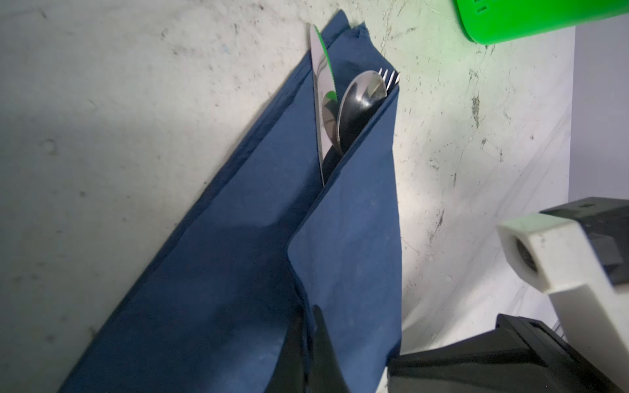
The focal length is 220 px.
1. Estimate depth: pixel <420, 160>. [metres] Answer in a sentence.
I'd say 0.168 m.
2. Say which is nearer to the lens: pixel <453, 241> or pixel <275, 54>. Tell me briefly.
pixel <275, 54>
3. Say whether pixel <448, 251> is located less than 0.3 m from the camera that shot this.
Yes
